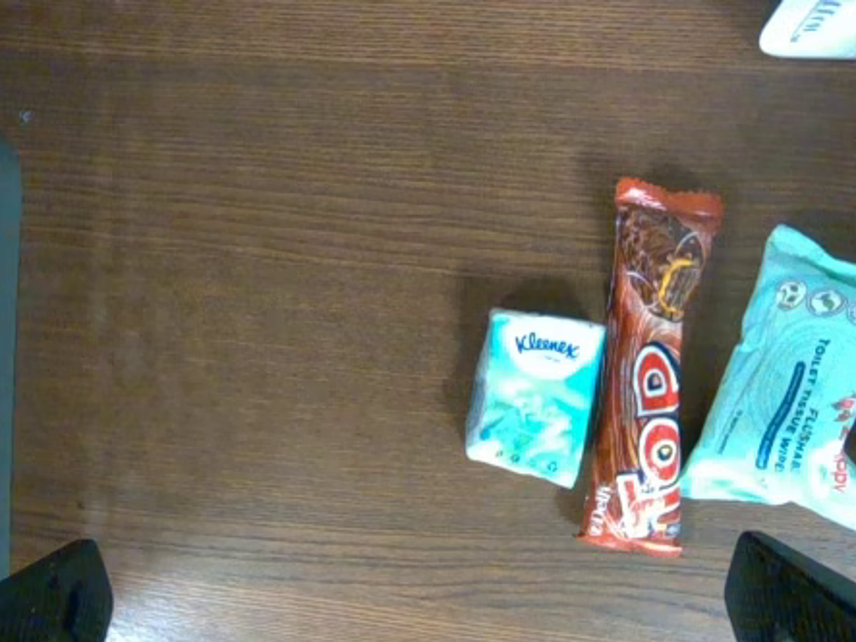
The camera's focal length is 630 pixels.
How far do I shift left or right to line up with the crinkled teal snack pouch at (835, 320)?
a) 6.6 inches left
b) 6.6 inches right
b
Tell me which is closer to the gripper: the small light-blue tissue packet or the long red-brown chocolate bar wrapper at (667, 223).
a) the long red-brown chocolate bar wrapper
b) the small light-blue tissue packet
b
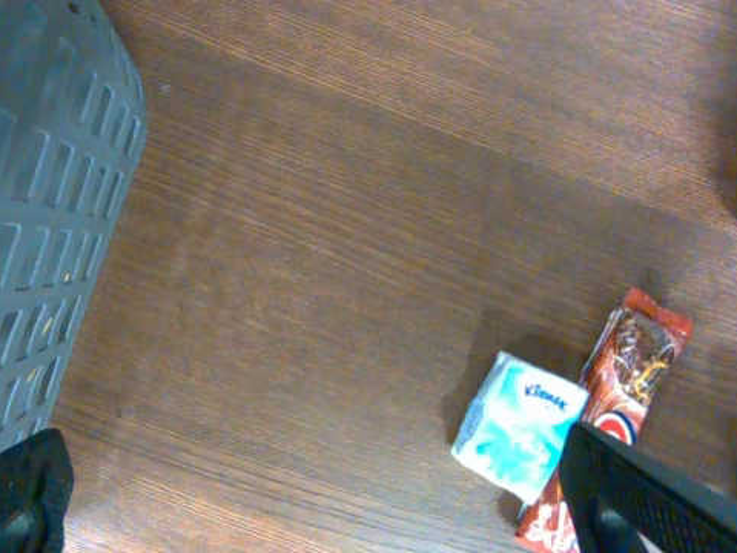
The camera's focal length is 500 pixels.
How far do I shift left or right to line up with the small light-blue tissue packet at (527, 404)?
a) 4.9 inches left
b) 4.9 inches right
b
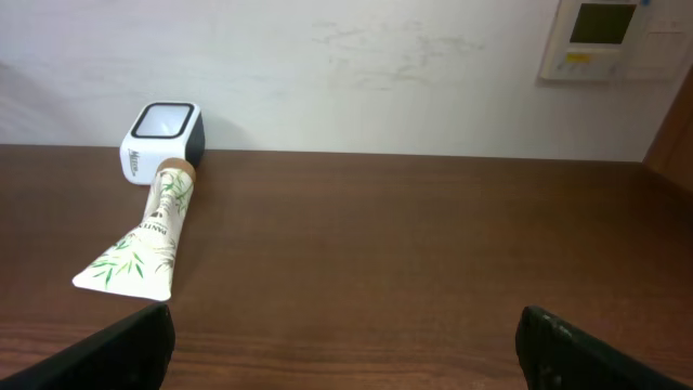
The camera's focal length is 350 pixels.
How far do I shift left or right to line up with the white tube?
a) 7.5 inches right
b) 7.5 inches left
b
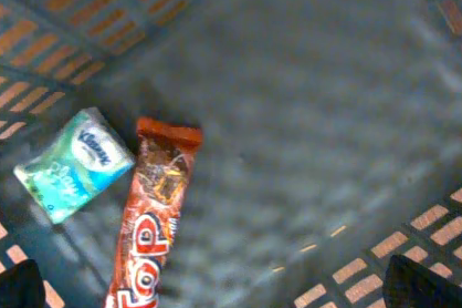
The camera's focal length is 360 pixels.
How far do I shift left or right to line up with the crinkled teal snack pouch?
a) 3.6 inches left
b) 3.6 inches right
a
